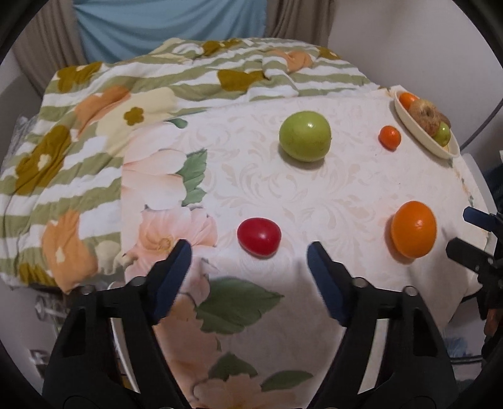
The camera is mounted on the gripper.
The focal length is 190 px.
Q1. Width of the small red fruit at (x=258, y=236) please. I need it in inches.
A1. From the image, the width of the small red fruit at (x=258, y=236) is estimated at 1.4 inches.

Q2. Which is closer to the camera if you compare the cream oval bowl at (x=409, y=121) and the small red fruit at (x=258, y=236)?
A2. Weighing the cream oval bowl at (x=409, y=121) against the small red fruit at (x=258, y=236) for camera distance, the nearer is the small red fruit.

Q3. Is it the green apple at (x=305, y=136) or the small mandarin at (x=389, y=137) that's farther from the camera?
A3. In this photo, of the green apple at (x=305, y=136) and the small mandarin at (x=389, y=137), the more distant one is the small mandarin.

